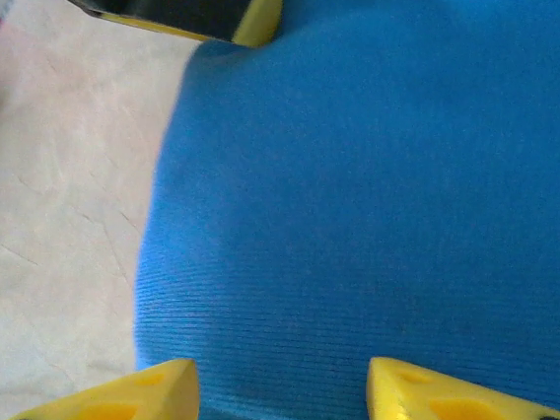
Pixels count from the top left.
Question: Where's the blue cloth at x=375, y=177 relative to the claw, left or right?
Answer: Right

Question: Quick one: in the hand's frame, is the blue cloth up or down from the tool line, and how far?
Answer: Up 3.6 cm

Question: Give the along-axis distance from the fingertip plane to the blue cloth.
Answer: 4.5 cm

